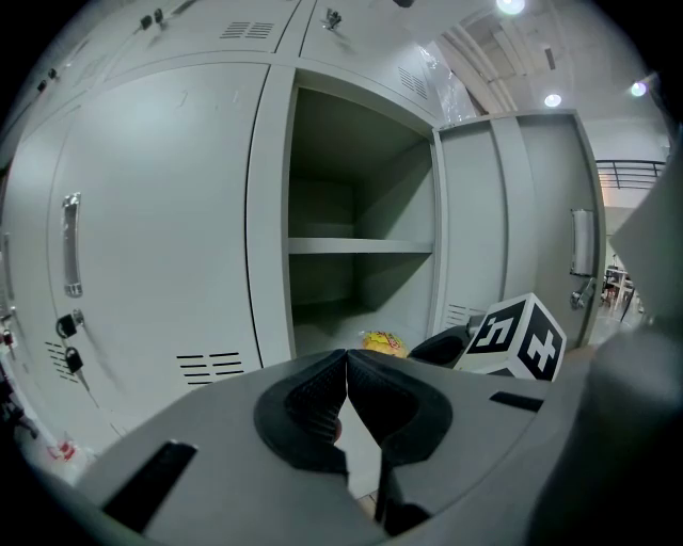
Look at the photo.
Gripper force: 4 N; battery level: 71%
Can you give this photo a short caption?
Open grey locker before a gripper

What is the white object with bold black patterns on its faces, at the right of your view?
It is a cube with black-and-white fiducial-style markers on its sides.

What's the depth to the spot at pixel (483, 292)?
The depth is 19.8 centimeters.

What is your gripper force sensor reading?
4 N

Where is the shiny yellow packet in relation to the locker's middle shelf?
Below the shelf

